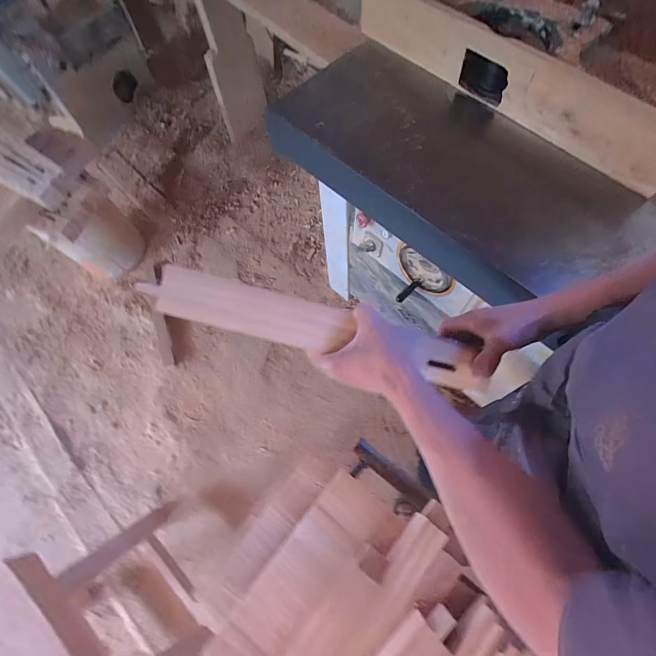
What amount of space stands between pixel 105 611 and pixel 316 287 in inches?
50.51

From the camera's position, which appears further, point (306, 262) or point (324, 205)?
point (306, 262)

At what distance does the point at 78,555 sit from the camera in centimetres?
118.2

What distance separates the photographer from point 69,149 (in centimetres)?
125.1

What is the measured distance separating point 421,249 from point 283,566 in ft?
1.939

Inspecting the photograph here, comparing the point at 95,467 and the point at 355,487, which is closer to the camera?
the point at 355,487

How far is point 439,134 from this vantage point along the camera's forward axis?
0.753 m

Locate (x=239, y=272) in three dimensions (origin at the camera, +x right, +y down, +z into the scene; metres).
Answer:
(-0.370, -0.234, 1.543)

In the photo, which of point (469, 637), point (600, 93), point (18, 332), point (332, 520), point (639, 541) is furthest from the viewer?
point (18, 332)

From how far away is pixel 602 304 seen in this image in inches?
16.23

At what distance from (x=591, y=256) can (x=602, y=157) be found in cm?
19.8

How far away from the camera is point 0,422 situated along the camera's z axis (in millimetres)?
1397

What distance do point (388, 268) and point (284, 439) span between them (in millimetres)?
707

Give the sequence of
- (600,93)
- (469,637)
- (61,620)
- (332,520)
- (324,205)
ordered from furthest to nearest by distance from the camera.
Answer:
(324,205)
(61,620)
(600,93)
(332,520)
(469,637)

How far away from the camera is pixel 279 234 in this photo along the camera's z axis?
1.619m

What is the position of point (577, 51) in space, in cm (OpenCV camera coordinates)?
(45.1, -50.0, 66.4)

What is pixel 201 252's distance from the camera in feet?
5.264

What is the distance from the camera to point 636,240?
63.6 cm

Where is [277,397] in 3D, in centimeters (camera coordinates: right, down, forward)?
(-18.8, 25.7, 135.9)

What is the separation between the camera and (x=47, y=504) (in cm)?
125.7

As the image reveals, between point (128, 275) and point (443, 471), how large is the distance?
5.145 ft

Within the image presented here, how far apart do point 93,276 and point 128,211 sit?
334mm
